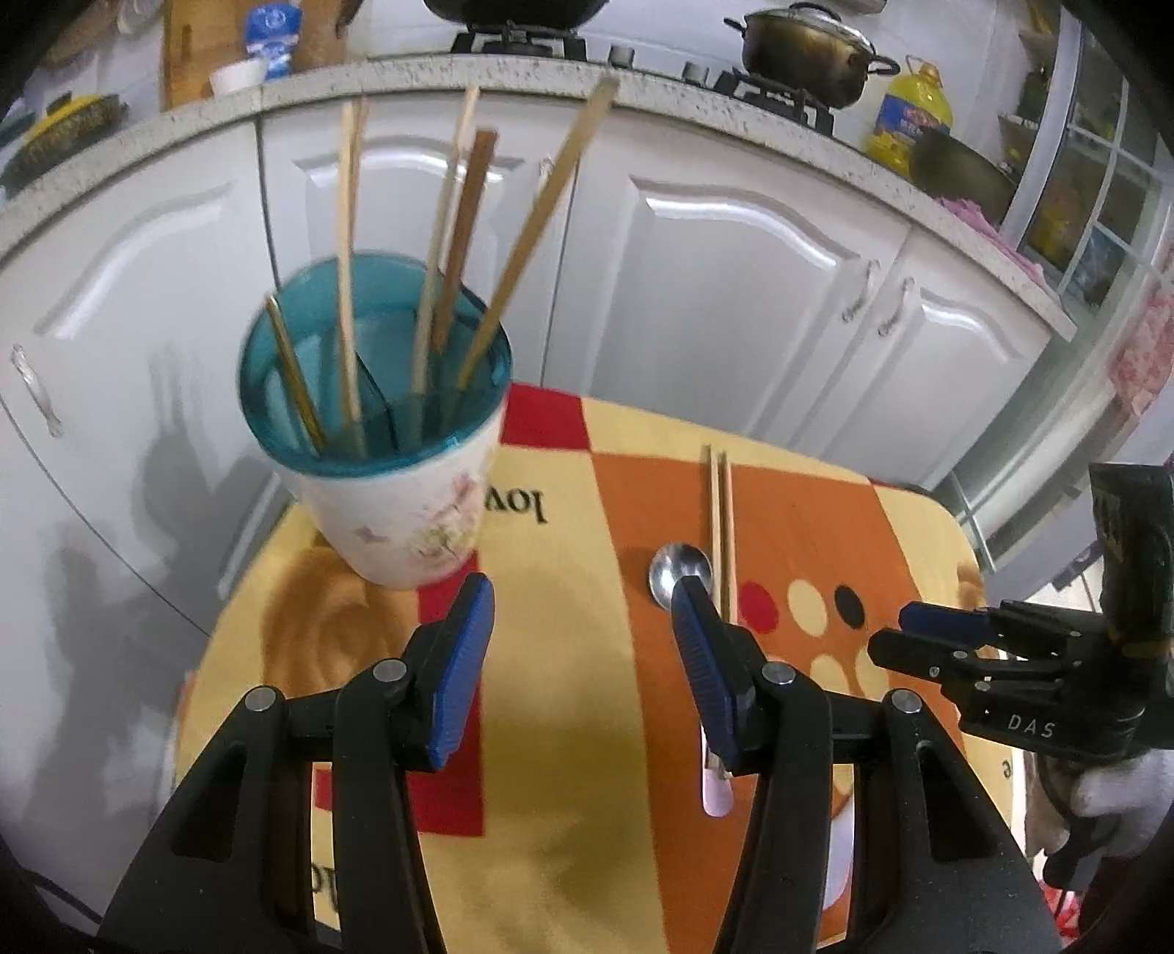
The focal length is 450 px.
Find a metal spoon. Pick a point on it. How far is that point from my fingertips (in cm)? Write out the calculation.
Where the fingertips would meet: pixel (580, 598), depth: about 13.1 cm
Metal spoon: pixel (674, 561), depth: about 25.0 cm
Ahead = object depth - fingertip depth = 25.0 - 13.1 = 11.9 cm
Right of the fingertips: about 5.3 cm
Down from the fingertips: about 1.1 cm
Total distance = sqrt(ahead^2 + right^2 + down^2) = sqrt(11.9^2 + 5.3^2 + 1.1^2) = 13.1 cm
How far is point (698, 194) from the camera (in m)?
0.45
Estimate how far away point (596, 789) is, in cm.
18.2
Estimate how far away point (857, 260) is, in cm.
47.2
